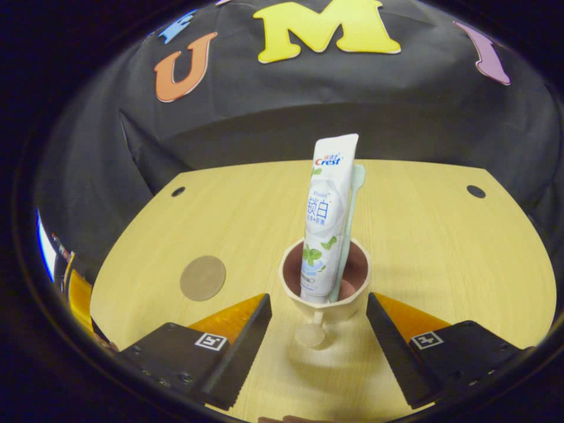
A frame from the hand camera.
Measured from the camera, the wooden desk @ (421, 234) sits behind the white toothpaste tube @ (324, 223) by 10.9 centimeters.
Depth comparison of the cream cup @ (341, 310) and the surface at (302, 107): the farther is the surface at (302, 107).
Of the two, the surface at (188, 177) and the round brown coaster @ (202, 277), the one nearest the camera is the round brown coaster @ (202, 277).
